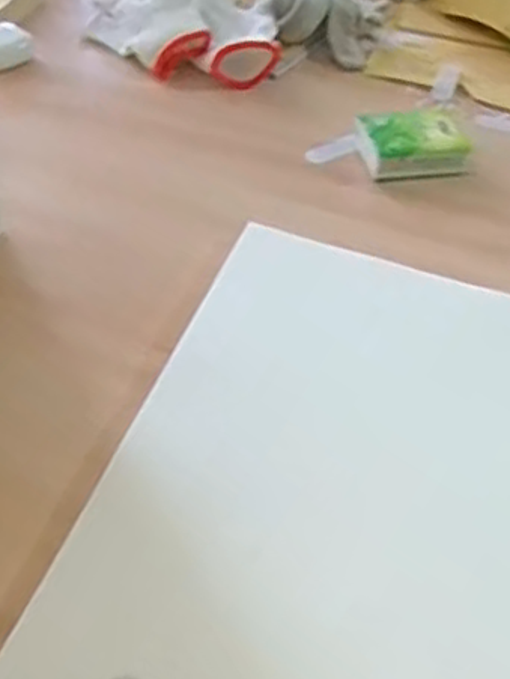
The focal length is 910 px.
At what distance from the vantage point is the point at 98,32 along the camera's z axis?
77.1cm

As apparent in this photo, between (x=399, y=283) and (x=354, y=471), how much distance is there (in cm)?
13.9

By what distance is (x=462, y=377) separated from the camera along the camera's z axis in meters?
0.539

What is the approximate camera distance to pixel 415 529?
483 mm

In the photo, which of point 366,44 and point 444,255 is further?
point 366,44

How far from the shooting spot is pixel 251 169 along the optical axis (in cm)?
67.3

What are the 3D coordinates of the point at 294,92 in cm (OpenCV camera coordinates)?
(3.3, -20.5, 74.4)

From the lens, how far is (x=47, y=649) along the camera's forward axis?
0.409 m

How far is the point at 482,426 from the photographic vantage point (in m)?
0.520

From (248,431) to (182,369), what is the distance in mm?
51

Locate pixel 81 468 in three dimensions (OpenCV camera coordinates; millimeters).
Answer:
(-92, 68, 484)

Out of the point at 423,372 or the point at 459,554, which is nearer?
the point at 459,554

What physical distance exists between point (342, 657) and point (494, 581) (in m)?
0.085

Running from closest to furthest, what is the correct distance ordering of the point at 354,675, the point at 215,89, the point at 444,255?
the point at 354,675, the point at 444,255, the point at 215,89

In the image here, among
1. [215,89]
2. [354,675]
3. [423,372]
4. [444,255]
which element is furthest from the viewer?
[215,89]

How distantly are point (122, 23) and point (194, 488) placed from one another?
18.30 inches

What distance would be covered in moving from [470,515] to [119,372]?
208 mm

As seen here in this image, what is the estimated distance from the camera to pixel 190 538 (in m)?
0.463

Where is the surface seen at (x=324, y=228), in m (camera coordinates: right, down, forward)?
(0.049, -0.079, 0.644)

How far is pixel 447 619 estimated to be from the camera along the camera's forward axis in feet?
1.484

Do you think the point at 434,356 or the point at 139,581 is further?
the point at 434,356

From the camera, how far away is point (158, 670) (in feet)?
1.376

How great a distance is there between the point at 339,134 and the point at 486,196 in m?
0.125
